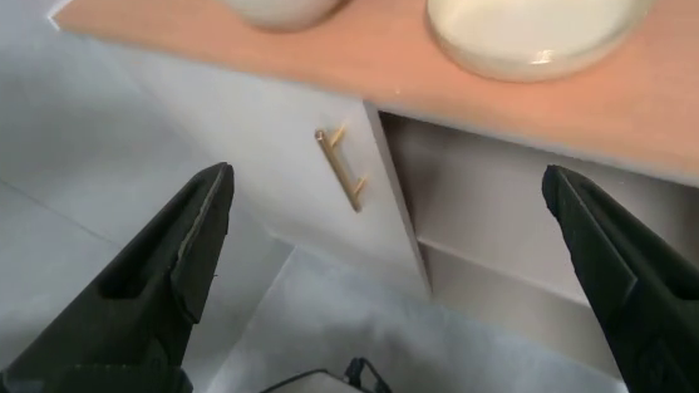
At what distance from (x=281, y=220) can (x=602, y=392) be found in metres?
0.755

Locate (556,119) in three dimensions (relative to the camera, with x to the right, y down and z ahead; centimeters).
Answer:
(12.6, -4.7, 24.3)

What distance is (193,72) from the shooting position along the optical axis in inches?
18.47

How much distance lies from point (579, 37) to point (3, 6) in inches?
23.73

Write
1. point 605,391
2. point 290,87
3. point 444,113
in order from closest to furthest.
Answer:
point 444,113 → point 290,87 → point 605,391

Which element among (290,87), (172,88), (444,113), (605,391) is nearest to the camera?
(444,113)

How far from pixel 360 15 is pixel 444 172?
37.5cm

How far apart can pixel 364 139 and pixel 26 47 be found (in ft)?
1.460

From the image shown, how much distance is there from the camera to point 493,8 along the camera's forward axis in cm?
30.6

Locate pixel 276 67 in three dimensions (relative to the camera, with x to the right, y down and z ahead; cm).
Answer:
(-6.3, -11.3, 35.3)

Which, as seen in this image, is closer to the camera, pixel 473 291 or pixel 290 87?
pixel 290 87

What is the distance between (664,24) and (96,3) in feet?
1.924

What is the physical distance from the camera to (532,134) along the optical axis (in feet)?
0.839

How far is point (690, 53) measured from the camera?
9.17 inches

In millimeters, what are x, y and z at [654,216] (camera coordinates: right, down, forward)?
(415, 27, 541)

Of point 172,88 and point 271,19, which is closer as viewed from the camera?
point 271,19

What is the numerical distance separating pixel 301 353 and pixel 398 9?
0.885 m

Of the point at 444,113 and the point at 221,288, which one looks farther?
the point at 221,288

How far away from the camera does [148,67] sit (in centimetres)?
53.3

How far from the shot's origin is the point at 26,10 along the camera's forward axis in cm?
49.1

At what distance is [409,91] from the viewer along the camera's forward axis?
11.38 inches

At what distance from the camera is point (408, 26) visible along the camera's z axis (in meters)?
0.322

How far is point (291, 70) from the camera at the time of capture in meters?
0.345
